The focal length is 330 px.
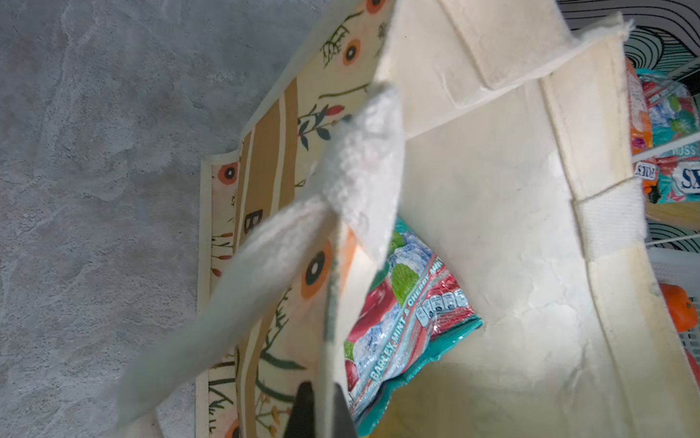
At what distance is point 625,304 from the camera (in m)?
0.214

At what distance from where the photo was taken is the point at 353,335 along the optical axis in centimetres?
21.1

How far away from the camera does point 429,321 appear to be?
0.236m

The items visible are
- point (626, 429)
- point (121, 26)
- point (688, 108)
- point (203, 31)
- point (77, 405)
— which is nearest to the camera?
point (626, 429)

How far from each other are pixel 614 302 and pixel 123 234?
36.9 centimetres

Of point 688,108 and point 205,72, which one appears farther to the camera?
point 688,108

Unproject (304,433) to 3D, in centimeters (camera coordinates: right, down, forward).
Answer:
(-1.0, 4.3, 7.2)

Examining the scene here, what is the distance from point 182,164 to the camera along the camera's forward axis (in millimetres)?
315

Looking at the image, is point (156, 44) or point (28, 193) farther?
point (156, 44)

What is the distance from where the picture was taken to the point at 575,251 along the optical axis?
0.211 m

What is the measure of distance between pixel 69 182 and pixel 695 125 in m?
0.645

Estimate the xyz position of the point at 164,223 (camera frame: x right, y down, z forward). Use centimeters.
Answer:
(-17.8, 0.4, 29.5)

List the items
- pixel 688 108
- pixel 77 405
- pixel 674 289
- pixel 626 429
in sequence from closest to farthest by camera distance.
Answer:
pixel 626 429, pixel 77 405, pixel 688 108, pixel 674 289

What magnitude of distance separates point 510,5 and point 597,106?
66 millimetres

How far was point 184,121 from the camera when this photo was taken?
327 millimetres

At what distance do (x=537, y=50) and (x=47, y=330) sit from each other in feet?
1.189

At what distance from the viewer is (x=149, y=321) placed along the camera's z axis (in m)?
0.271

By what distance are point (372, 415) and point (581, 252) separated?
157mm

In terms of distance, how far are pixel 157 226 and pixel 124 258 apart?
3.8 cm

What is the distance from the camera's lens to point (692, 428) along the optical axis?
0.195m

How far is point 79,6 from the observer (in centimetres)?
30.2

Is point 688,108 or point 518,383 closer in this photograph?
point 518,383

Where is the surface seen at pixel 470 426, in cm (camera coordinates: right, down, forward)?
(8.8, 14.4, 25.9)
